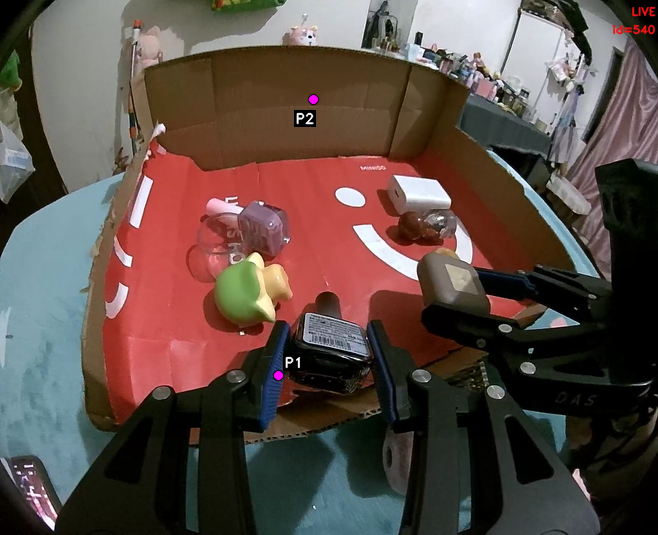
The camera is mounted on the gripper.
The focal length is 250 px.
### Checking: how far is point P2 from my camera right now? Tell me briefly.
Its depth is about 0.229 m.

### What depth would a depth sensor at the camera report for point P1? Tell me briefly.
Roughly 0.089 m from the viewpoint.

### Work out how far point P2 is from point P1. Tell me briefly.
Approximately 0.258 m.

